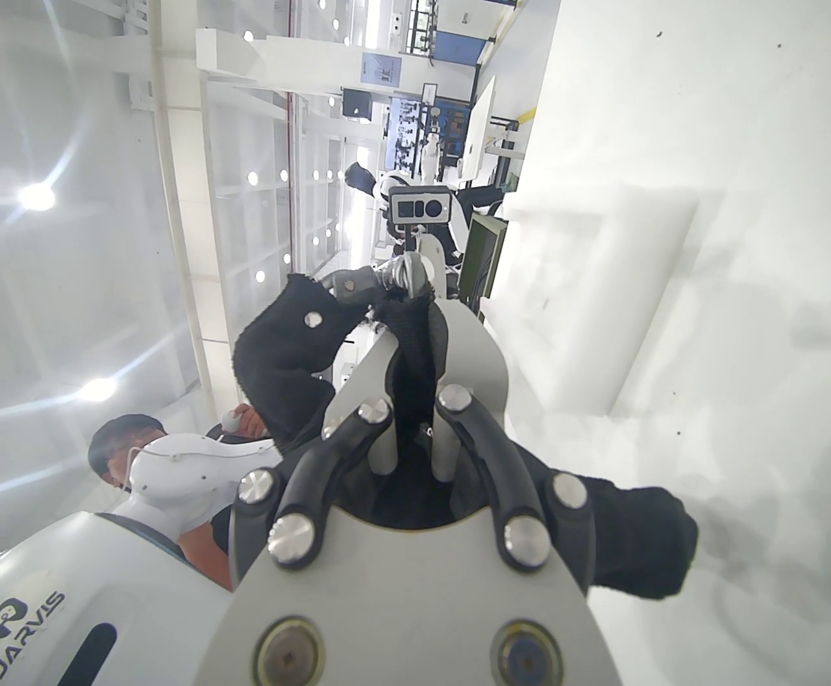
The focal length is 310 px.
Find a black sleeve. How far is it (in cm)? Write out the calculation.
Pixel: (278, 353)
Endpoints: (264, 423), (318, 283)
Size in pixels = √((318 − 264)² + (423 − 283)²) = 150 px
Physical size ≈ 5.4 cm
Distance from the camera = focal length × physical size / size in pixels = 310 × 5.4 / 150 = 11.2 cm
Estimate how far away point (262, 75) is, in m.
4.00
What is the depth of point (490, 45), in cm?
412.9
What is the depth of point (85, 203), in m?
3.35
